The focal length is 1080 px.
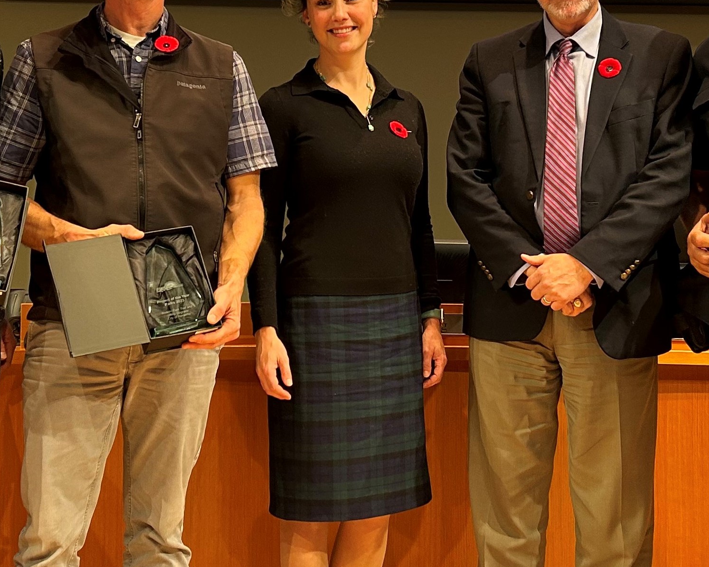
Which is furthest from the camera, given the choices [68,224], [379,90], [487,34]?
[487,34]

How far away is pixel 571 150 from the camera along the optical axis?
2269mm

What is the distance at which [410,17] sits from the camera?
4.50m

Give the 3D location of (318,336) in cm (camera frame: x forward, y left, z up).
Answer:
(231, 8, -11)

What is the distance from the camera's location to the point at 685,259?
2.57 metres

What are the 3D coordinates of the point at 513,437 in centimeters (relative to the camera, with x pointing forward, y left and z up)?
(232, -35, -33)

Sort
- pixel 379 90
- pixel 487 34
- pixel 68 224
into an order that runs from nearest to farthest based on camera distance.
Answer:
1. pixel 68 224
2. pixel 379 90
3. pixel 487 34

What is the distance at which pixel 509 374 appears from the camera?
2316 millimetres

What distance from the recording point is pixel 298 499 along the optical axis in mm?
2310

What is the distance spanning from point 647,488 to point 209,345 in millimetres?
988

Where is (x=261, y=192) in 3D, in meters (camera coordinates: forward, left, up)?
(2.33, 0.20, 0.19)

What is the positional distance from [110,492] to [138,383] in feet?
2.03

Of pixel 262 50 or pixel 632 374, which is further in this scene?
pixel 262 50

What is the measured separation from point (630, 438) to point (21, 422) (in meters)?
1.44

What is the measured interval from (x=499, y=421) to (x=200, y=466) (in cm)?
81

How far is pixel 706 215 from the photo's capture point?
2127 millimetres

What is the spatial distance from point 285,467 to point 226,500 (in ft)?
1.45

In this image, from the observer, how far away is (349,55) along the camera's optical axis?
236 centimetres

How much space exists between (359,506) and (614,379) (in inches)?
23.9

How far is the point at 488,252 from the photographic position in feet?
7.45

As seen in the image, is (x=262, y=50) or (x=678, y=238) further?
(x=262, y=50)

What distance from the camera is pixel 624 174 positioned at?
2.22m

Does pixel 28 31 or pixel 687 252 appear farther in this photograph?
pixel 28 31
